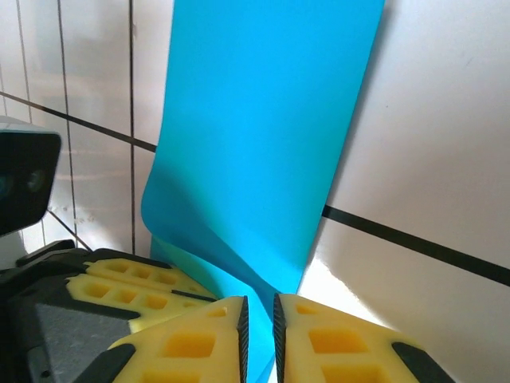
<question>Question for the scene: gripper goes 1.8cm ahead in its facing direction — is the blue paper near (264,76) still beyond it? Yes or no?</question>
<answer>yes</answer>
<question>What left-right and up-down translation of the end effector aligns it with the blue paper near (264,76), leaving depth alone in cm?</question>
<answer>0.1 to the right, then 6.1 up</answer>
